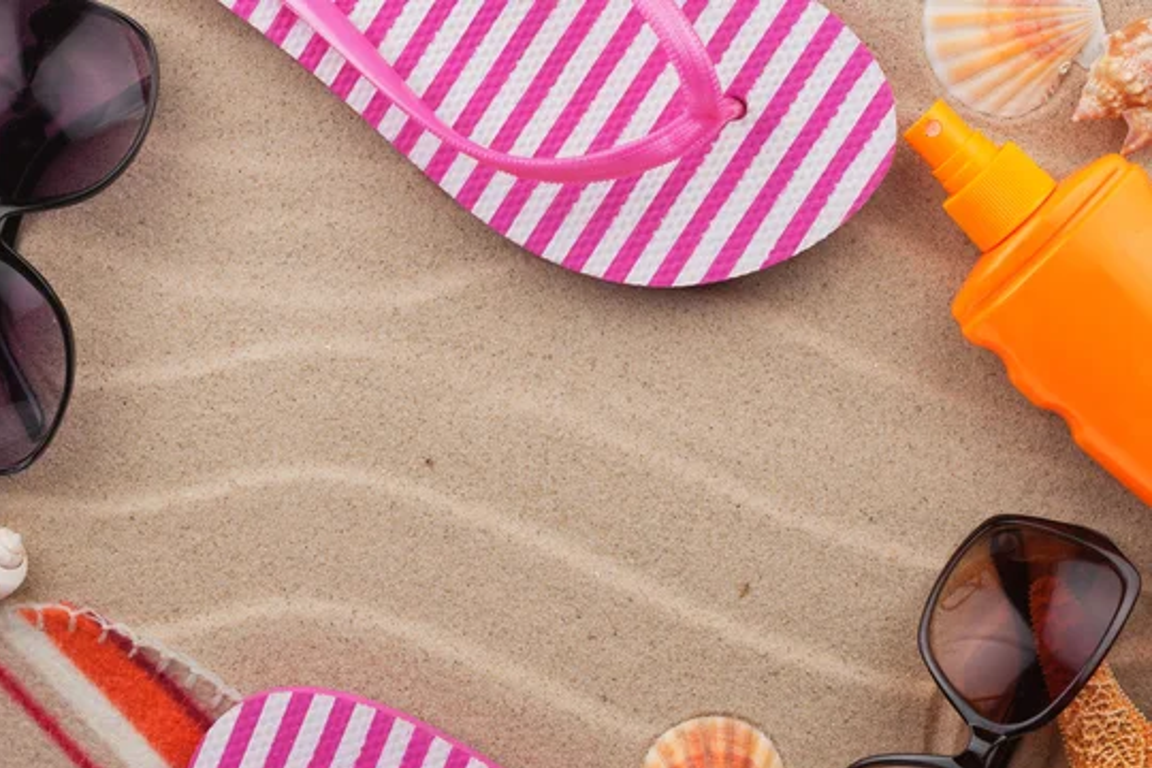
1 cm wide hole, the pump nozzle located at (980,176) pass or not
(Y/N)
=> N
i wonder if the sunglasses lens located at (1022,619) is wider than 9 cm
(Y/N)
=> N
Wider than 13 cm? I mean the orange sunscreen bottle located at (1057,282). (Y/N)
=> N
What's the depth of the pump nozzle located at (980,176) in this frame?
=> about 56.5 cm
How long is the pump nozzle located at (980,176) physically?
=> about 4.2 cm
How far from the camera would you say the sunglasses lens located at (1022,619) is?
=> about 58.9 cm
